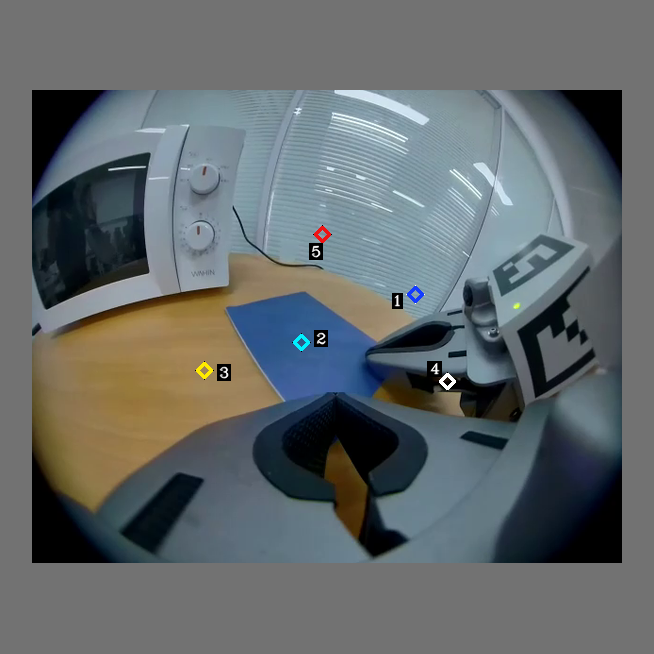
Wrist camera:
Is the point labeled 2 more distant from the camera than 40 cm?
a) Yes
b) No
b
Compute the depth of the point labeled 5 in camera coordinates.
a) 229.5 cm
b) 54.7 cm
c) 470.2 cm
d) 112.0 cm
b
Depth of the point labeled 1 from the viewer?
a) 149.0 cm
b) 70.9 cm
b
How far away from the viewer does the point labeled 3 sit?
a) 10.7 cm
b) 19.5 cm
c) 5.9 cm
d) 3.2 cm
a
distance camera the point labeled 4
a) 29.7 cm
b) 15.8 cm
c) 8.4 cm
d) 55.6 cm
c
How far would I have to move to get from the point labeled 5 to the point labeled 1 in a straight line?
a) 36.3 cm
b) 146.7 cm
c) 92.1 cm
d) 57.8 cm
d
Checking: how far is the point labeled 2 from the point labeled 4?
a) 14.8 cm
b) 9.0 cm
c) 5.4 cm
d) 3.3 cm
a
